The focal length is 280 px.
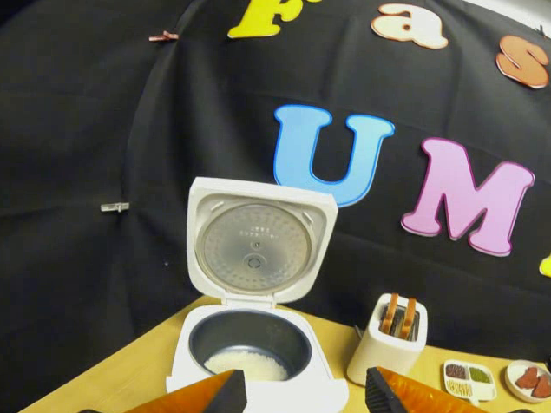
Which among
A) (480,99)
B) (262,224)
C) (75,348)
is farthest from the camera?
(75,348)

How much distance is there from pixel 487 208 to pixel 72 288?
1.32 m

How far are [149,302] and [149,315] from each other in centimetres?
6.2

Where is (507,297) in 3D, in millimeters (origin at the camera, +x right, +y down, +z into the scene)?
(706, 282, 583)

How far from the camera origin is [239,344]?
485 mm

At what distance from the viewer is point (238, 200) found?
43.8 cm

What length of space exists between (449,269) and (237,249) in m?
0.60

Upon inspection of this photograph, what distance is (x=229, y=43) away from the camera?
807mm

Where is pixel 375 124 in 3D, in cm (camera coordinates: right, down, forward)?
(26.4, -26.4, 69.9)

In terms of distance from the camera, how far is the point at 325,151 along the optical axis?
758mm

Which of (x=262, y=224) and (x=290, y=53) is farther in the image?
(x=290, y=53)

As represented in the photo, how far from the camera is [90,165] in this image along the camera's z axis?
0.75 meters

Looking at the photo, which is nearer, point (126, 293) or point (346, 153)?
point (346, 153)

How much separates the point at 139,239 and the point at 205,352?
0.63 meters

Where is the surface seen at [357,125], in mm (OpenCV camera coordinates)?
(217, -261, 717)

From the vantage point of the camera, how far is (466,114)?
0.59 m

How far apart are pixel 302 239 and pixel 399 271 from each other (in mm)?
409

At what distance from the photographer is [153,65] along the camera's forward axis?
2.676ft

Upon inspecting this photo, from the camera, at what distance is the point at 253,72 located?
0.80 m

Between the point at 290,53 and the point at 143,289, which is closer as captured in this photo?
the point at 290,53

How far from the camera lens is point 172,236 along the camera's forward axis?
2.991 ft

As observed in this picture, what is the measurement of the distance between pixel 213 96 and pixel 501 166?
0.89 metres

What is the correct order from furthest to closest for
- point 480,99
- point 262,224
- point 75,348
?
point 75,348 > point 480,99 > point 262,224
